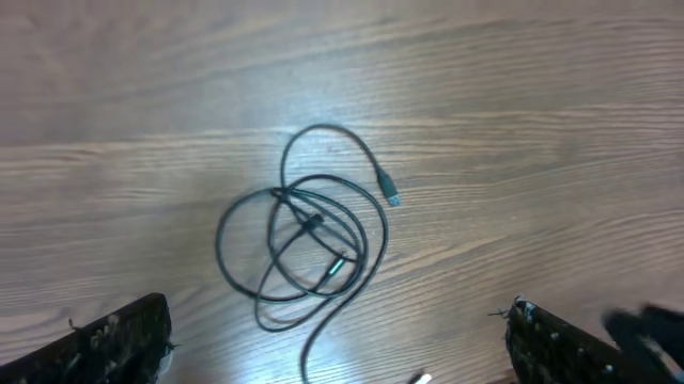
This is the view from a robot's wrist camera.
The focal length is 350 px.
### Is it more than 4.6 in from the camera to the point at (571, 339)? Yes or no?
No

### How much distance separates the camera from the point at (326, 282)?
15.7 in

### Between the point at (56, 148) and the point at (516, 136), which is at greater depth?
The point at (516, 136)

